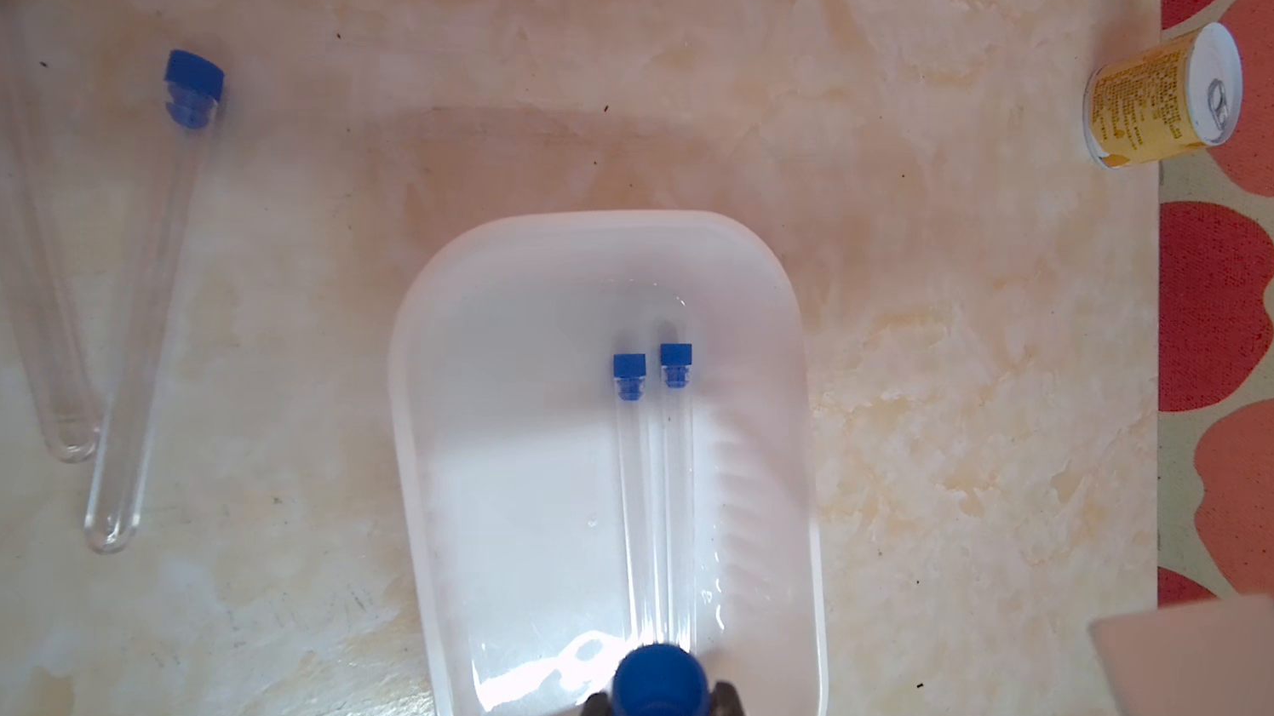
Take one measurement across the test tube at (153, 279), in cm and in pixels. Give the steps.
True size: about 16.3 cm
Opposite edges: (101, 551), (196, 56)
Size in the image = sqrt((196 - 101)^2 + (551 - 56)^2) = 504 px
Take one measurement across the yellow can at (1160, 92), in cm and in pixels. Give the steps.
True size: about 7.2 cm
Opposite edges: (1144, 52), (1185, 153)
Size in the image = sqrt((1185 - 1144)^2 + (153 - 52)^2) = 109 px
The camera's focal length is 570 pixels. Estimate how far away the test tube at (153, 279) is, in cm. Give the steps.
Distance = focal length * true size / size in the image = 570 * 16.3 / 504 = 18.4 cm
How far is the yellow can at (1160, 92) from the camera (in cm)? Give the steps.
Distance = focal length * true size / size in the image = 570 * 7.2 / 109 = 37.7 cm
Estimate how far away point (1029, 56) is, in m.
0.402
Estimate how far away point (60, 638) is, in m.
0.195
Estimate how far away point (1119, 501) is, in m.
0.481
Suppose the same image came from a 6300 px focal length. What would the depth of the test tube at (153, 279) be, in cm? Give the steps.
Distance = focal length * true size / size in the image = 6300 * 16.3 / 504 = 203.8 cm
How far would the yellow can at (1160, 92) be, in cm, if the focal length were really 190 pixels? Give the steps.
Distance = focal length * true size / size in the image = 190 * 7.2 / 109 = 12.6 cm
